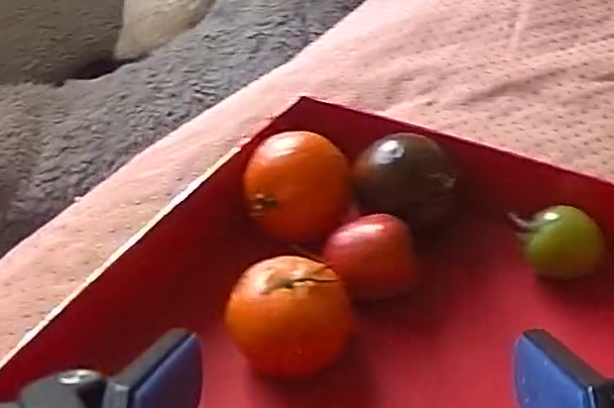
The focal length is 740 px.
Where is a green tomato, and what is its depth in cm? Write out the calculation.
Location: (562, 242)
Opposite edges: (552, 206), (569, 280)
Apparent span = sqrt((569 - 552)**2 + (280 - 206)**2) = 76 px
Actual span ~ 2.7 cm
Depth = focal length * actual span / apparent span = 740 * 2.7 / 76 = 26.3 cm
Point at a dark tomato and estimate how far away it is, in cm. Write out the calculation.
Location: (407, 180)
Opposite edges: (356, 160), (456, 197)
Apparent span = sqrt((456 - 356)**2 + (197 - 160)**2) = 107 px
Actual span ~ 3.8 cm
Depth = focal length * actual span / apparent span = 740 * 3.8 / 107 = 26.3 cm
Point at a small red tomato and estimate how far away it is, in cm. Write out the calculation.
Location: (372, 255)
Opposite edges: (360, 217), (378, 300)
Apparent span = sqrt((378 - 360)**2 + (300 - 217)**2) = 85 px
Actual span ~ 2.9 cm
Depth = focal length * actual span / apparent span = 740 * 2.9 / 85 = 25.2 cm
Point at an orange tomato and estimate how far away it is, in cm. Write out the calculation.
Location: (298, 185)
Opposite edges: (258, 226), (337, 148)
Apparent span = sqrt((337 - 258)**2 + (226 - 148)**2) = 111 px
Actual span ~ 4.0 cm
Depth = focal length * actual span / apparent span = 740 * 4.0 / 111 = 26.7 cm
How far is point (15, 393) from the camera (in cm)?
19.6
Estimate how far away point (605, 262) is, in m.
0.263
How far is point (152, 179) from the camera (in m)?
0.324
